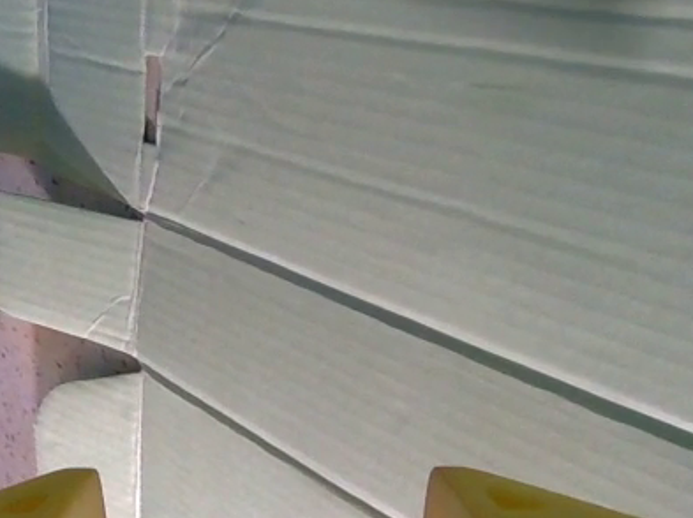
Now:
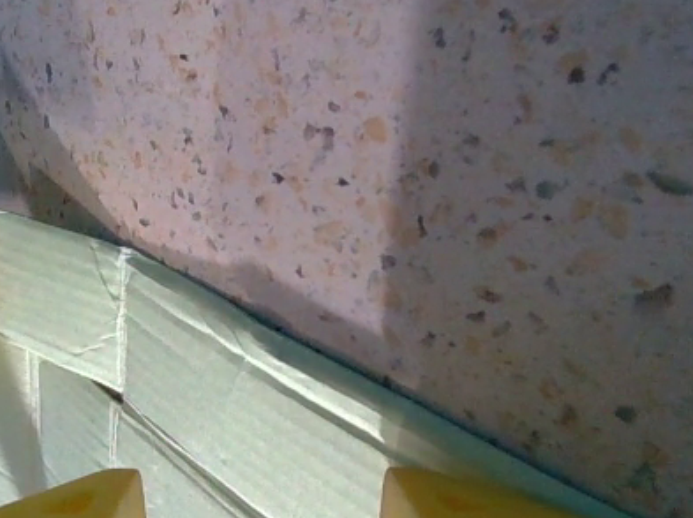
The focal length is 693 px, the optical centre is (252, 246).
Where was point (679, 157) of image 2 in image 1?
out of view
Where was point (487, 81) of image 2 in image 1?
out of view
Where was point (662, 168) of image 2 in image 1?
out of view
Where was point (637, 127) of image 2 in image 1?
out of view
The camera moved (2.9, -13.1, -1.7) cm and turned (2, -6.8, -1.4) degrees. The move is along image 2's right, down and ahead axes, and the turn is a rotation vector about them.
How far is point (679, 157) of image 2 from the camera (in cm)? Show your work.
In image 1: out of view, so can't triangulate
Depth by eye ≈ 6.5 cm
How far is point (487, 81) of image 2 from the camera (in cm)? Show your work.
In image 1: out of view, so can't triangulate
Depth by eye ≈ 7.9 cm
